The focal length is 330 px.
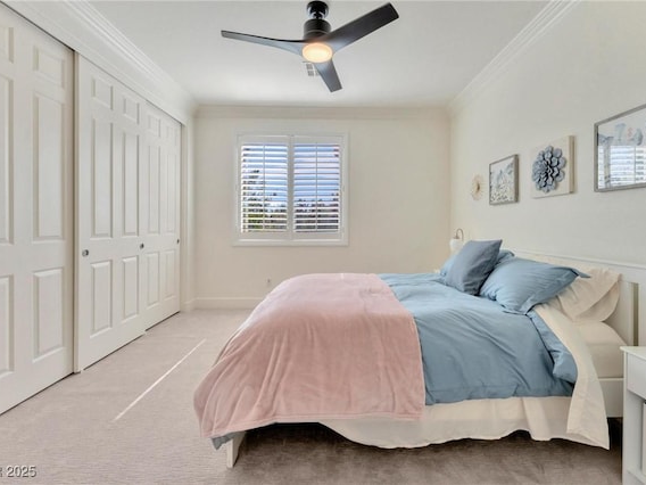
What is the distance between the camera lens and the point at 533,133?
263cm

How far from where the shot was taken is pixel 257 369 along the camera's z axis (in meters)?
1.52

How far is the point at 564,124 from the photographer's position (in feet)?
7.47

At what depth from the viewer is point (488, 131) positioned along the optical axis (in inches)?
134

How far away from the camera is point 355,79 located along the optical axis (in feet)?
11.6

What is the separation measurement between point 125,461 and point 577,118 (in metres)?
3.34

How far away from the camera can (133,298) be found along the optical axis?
133 inches

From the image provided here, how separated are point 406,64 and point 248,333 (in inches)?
118

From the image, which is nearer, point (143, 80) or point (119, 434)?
point (119, 434)

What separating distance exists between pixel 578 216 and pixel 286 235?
131 inches

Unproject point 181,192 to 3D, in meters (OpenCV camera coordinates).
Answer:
(-1.85, -0.65, 4.36)

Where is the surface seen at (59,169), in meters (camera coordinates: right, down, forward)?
(-1.93, -0.54, 2.49)

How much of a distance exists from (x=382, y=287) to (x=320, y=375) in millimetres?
981

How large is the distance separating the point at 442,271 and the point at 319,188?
2307 millimetres

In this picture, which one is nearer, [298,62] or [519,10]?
[519,10]

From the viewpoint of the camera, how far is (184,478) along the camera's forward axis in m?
1.51

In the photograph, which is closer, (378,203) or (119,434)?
(119,434)

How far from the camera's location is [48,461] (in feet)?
5.37

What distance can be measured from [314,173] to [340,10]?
7.48 feet

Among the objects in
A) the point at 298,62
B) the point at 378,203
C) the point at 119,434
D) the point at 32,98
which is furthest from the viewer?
the point at 378,203

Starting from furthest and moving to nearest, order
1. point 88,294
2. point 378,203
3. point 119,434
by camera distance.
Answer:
point 378,203 > point 88,294 > point 119,434

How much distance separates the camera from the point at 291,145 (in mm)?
4537

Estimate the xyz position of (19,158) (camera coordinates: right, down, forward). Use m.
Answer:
(-1.91, -0.53, 2.15)
